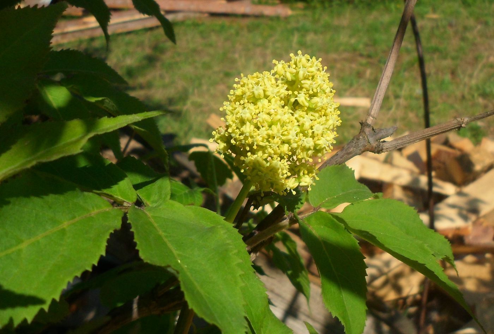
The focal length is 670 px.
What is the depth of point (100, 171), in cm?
27.9
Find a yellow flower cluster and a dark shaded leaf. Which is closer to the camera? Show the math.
Yellow flower cluster: pixel (280, 123), depth ≈ 28.6 cm
Dark shaded leaf: pixel (80, 65), depth ≈ 34.1 cm
Comparison: 28.6 < 34.1
Answer: yellow flower cluster
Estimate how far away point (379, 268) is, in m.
0.599
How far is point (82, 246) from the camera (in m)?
0.242
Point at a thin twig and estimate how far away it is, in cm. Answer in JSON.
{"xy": [426, 116], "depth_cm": 42.9}
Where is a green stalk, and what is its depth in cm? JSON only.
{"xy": [238, 201], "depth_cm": 30.1}
